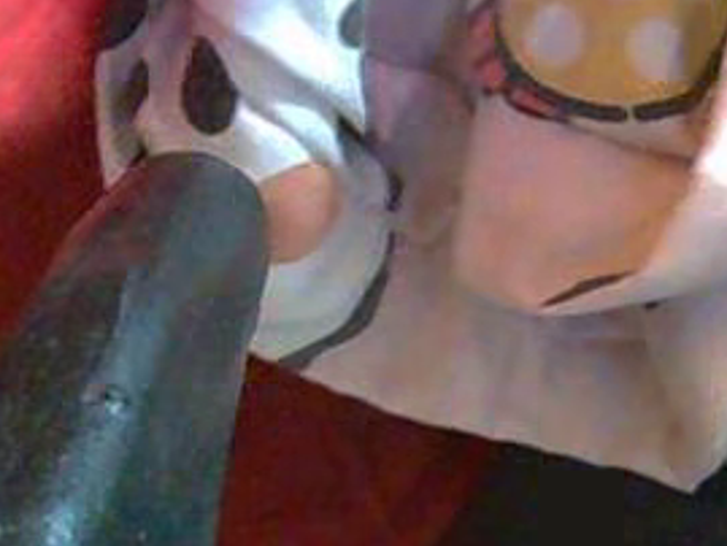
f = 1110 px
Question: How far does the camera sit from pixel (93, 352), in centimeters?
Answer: The depth is 7.0 cm.

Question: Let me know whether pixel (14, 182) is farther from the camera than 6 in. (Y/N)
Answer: Y

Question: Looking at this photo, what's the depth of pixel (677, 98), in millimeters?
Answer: I'd estimate 223 mm.

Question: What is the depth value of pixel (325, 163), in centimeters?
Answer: Pixel (325, 163) sits about 25.6 cm away.

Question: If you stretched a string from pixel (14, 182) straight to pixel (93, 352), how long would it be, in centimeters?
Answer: Close to 20.6 cm.

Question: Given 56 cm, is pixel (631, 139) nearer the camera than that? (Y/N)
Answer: Y

